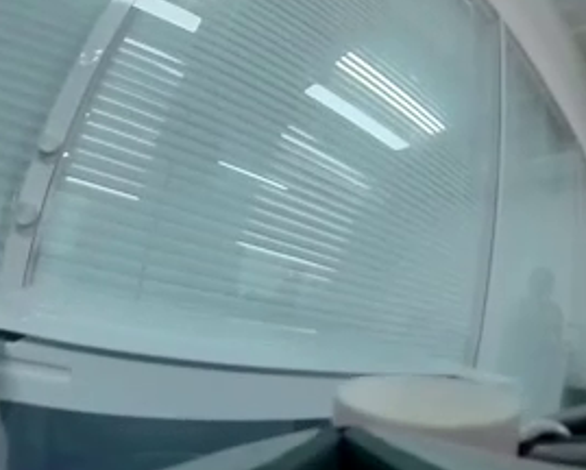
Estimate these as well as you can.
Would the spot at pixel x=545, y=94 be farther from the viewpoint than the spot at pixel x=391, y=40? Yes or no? Yes.
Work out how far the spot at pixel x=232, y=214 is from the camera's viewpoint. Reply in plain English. In camera coordinates, the spot at pixel x=232, y=214 has a depth of 576 mm.
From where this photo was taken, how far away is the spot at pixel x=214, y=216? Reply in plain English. The camera's distance to the spot at pixel x=214, y=216 comes out to 559 mm.
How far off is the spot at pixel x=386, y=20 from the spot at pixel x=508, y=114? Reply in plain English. Going straight from the spot at pixel x=508, y=114 to the spot at pixel x=386, y=20 covers 738 mm.
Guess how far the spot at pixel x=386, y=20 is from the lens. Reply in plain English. As far as I can tell, the spot at pixel x=386, y=20 is 833 mm from the camera.
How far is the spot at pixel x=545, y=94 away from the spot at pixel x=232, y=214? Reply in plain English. The distance of the spot at pixel x=545, y=94 from the spot at pixel x=232, y=214 is about 1968 mm.
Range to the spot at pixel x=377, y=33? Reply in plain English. The estimated depth of the spot at pixel x=377, y=33 from the camera is 807 mm.
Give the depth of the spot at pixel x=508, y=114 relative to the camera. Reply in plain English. The estimated depth of the spot at pixel x=508, y=114 from the camera is 1192 mm.
